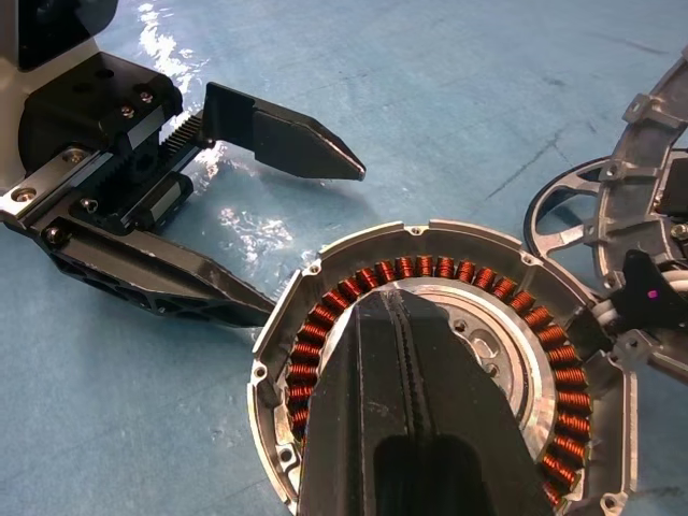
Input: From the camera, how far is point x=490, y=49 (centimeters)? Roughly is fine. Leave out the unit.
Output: 25
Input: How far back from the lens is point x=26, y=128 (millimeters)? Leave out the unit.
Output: 140
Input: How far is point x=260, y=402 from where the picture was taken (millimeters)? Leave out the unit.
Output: 109
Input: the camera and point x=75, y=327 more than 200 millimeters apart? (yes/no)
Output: no
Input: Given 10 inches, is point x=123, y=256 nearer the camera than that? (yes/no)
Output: yes
